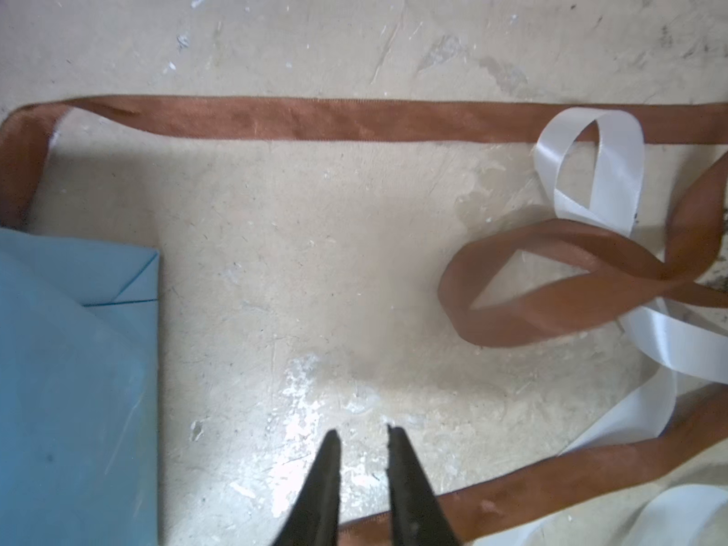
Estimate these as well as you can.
The brown ribbon @ x=307, y=117 lies at roughly 162mm from the camera.
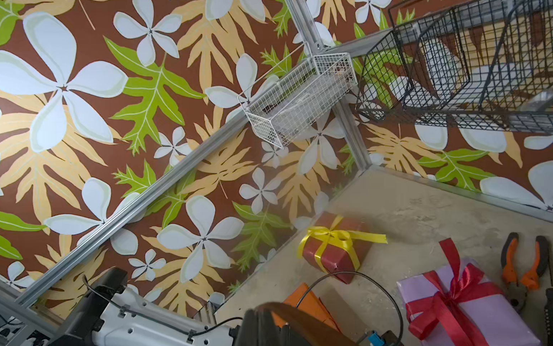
Point x=134, y=283 lies at roughly 668mm from the camera.
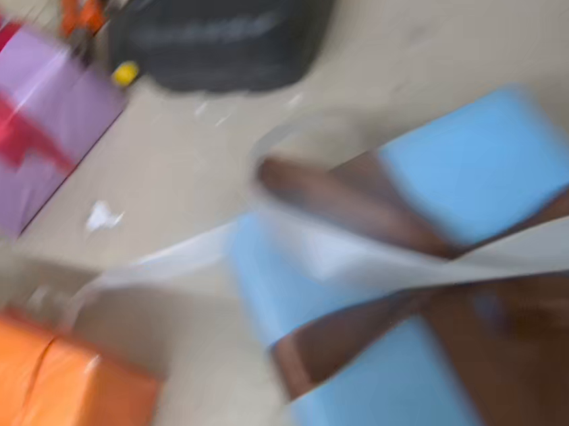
Point x=400, y=39 lies at roughly 343mm from the camera.
